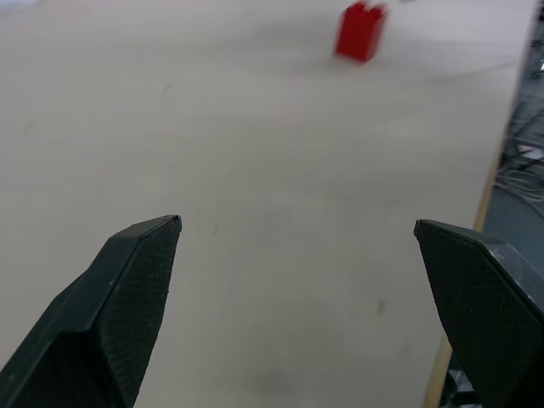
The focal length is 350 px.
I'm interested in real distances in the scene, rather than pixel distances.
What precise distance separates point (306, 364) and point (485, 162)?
183 millimetres

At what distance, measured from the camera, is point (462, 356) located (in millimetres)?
76

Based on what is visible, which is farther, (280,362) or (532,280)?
(280,362)

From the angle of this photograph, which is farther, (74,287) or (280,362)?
(280,362)

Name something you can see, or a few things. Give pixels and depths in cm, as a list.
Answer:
- red cube (361, 31): 31.1 cm

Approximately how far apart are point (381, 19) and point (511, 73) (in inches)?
5.50

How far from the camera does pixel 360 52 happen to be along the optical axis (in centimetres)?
31.4

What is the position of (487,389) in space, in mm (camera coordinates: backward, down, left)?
(-67, 37, -43)

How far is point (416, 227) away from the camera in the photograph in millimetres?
105

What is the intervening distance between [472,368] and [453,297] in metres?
0.016

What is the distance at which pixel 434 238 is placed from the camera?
0.092 metres

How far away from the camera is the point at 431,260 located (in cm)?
9.4

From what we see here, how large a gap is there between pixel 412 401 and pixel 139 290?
97 mm

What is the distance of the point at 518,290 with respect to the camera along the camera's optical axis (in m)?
0.062

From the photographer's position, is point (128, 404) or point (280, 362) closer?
point (128, 404)

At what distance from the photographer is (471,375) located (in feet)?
0.237

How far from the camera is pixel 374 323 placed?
0.130 m

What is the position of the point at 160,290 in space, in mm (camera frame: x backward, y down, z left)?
(-83, 21, 27)
